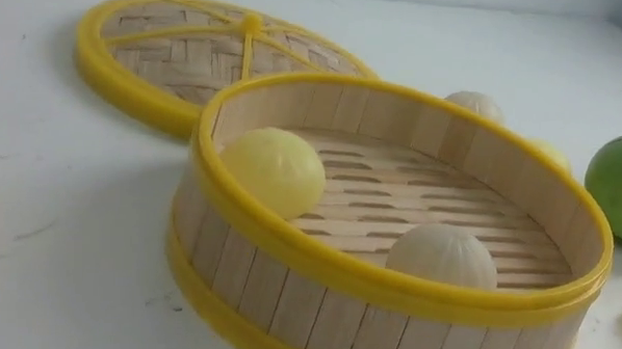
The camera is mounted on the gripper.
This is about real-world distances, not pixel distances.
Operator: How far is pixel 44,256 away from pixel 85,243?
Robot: 2.3 centimetres.
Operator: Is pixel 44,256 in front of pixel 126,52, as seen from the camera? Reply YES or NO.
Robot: YES.
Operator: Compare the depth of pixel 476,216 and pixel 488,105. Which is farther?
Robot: Pixel 488,105.
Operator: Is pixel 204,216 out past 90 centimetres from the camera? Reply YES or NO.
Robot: NO.
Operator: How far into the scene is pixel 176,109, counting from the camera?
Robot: 57.4 centimetres.
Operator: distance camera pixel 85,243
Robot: 46.2 centimetres.
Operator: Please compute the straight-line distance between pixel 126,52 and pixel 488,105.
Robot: 25.7 centimetres.
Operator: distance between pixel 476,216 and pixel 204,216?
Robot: 17.7 centimetres.
